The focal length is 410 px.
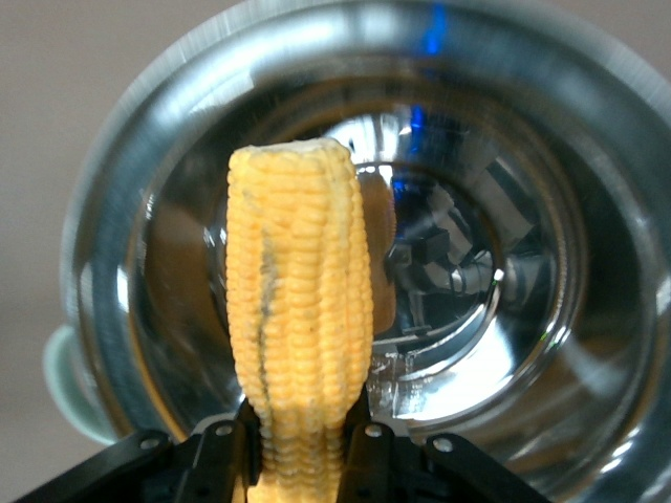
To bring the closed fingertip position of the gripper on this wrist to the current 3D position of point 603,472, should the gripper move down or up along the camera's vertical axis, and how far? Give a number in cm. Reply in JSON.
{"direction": "down", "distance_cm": 3.3}

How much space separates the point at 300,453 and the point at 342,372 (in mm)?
28

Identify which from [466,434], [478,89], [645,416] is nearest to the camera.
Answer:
[478,89]

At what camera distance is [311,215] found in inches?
4.38

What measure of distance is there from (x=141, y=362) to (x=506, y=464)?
0.18 m

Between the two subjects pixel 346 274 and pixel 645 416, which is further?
pixel 645 416

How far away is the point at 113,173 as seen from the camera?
186 mm

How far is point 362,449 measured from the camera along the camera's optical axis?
0.353 feet

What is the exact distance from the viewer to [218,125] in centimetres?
19.3

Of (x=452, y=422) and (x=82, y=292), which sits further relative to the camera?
(x=452, y=422)

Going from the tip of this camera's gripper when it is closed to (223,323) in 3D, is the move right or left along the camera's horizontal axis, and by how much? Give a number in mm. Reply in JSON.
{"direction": "left", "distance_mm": 52}

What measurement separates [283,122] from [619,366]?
0.19 m

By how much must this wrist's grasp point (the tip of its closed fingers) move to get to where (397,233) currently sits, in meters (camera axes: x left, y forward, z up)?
(-0.038, 0.020, 0.069)

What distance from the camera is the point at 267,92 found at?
18.5 centimetres

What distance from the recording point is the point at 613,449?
17.2cm

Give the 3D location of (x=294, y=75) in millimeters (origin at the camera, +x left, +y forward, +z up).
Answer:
(19, 177, 77)

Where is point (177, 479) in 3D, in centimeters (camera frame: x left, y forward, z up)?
(4.2, 10.4, -5.9)

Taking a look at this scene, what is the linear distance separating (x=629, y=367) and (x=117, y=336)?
22.7 cm

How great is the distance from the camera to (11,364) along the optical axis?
326 mm

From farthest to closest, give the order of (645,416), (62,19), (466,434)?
(62,19)
(466,434)
(645,416)

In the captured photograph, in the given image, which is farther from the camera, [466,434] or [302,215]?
[466,434]

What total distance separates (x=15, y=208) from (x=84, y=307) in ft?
0.63

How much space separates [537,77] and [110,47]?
0.26m

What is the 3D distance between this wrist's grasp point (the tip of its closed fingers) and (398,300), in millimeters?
84

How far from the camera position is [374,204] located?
20.3 cm

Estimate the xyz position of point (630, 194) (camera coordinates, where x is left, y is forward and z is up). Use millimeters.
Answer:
(-101, 138, 20)

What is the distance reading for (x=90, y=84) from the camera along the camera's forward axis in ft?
0.88
